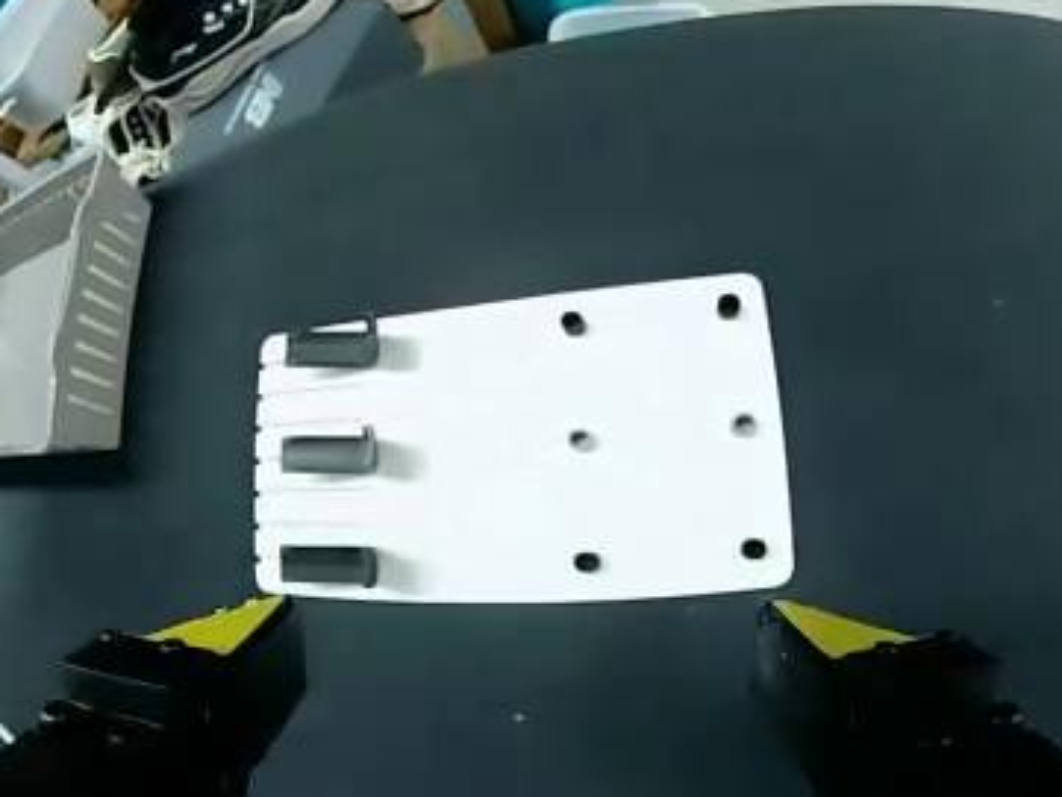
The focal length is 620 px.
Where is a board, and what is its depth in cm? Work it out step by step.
Location: (519, 436)
Endpoints: (504, 301), (529, 600)
Apparent size = √((529 − 504)² + (600 − 301)²) = 300 px
Physical size ≈ 15.9 cm
Distance = focal length × physical size / apparent size = 620 × 15.9 / 300 = 32.9 cm
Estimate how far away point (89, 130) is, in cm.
77.6
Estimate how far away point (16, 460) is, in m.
0.440
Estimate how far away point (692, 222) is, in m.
0.330
